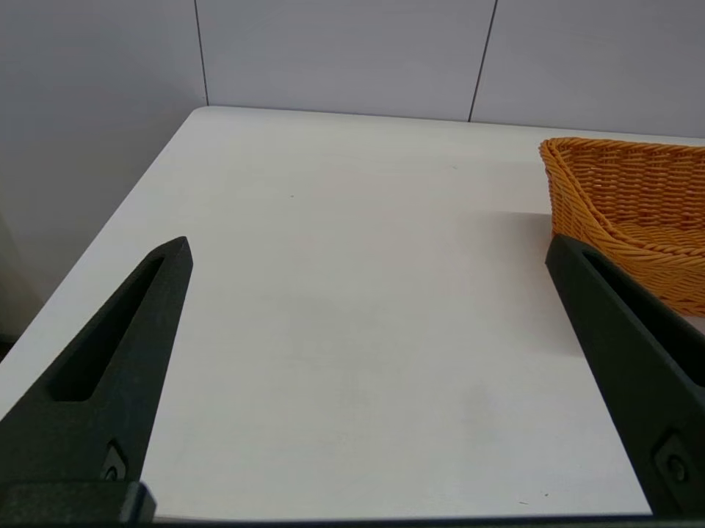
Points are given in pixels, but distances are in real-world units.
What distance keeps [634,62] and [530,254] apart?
42.5cm

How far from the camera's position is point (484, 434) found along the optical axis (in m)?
0.314

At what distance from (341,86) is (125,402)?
0.691 metres

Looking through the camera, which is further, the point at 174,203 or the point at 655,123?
the point at 655,123

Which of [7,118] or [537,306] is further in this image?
[7,118]

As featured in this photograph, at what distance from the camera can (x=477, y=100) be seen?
728 mm

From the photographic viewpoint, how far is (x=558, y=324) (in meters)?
0.405

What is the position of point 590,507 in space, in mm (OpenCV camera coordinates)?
(142, 146, 282)

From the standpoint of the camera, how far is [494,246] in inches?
19.15

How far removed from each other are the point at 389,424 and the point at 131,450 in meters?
0.253

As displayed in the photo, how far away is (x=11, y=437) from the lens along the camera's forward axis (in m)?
0.065

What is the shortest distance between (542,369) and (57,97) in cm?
75.9

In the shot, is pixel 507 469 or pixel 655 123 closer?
pixel 507 469

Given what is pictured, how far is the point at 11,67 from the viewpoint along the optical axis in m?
0.672

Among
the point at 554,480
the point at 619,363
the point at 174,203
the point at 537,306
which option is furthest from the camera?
the point at 174,203

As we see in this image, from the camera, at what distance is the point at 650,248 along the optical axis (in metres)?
0.340

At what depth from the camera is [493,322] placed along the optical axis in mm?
400

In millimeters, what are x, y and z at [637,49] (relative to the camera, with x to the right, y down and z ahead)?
(408, -307, 686)

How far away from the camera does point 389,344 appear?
0.369m

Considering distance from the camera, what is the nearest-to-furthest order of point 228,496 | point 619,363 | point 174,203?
point 619,363, point 228,496, point 174,203

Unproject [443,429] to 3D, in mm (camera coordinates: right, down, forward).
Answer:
(60, 110, 314)

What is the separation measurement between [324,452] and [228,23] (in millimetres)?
589

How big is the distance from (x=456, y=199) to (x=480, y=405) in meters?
0.284
